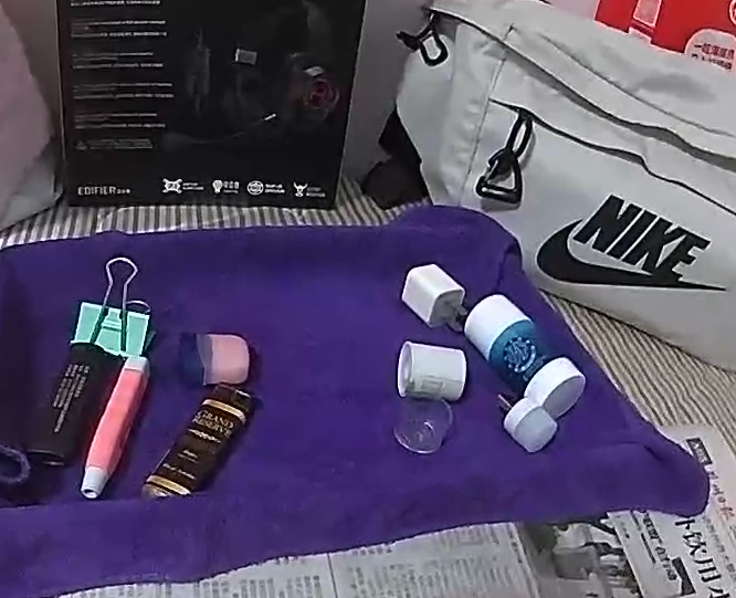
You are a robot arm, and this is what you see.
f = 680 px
### For this image, determine the depth of the green binder clip at pixel (115, 322). Use cm. Tell me briefly.
Approximately 35 centimeters.

### Could you figure out which of the brown bottle at pixel (203, 440) and the grey Nike bag at pixel (634, 172) is farther away? Tell me briefly.
The farther one is the grey Nike bag.

### Work out how far the white cube at pixel (430, 294) is from the camera's viewpoint. Use cm. Tell me briefly.
Depth: 42 centimeters.

### Tell which is farther away: the white jar at pixel (432, 371) or the spot at pixel (185, 121). Tell me briefly.
The spot at pixel (185, 121), I'd say.

### Is the blue-white bottle at pixel (518, 349) further away from the camera than the purple towel at pixel (314, 504)? Reply YES or NO.
YES

### For this image, determine the depth of the black box at pixel (214, 56). Use cm. Tell me briefly.
About 45 centimeters from the camera.

### How far away from the viewer does the small white cap at pixel (532, 423) sit (cm)? Tell me briefly.
About 35 centimeters.

